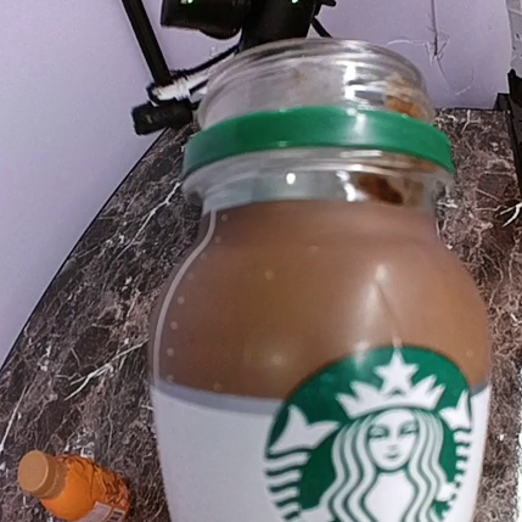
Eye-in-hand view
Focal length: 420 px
Of the two objects the white label at column 347, row 481 and the yellowish bottle at column 76, row 488, the closer one to the fingertips is the white label.
Which way the close-up bottle at column 319, row 335 moves to reach the yellowish bottle at column 76, row 488, left or right in the image: left.
Considering only the image's vertical axis, the way the close-up bottle at column 319, row 335 lies from the white label at column 347, row 481 is up.
Pushing the close-up bottle at column 319, row 335 to the yellowish bottle at column 76, row 488 moves it, in depth from the camera, farther
